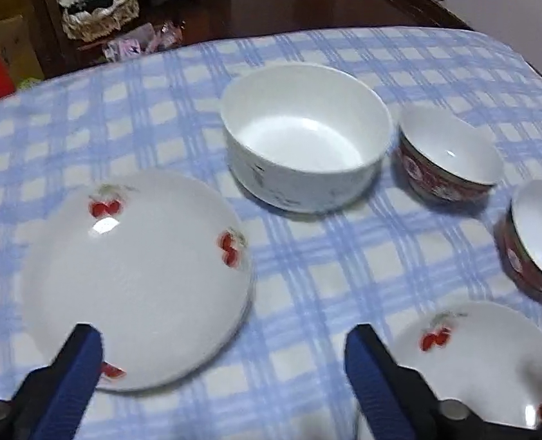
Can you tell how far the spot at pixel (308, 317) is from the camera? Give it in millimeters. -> 291 millimeters.
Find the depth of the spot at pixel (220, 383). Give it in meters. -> 0.263 meters.
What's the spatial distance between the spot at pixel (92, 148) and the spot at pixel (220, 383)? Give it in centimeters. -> 27.7 centimeters.
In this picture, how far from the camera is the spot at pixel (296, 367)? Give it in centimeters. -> 27.2 centimeters.
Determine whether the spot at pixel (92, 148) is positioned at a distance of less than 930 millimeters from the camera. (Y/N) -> Y.
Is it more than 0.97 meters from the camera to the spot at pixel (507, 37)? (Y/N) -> Y.
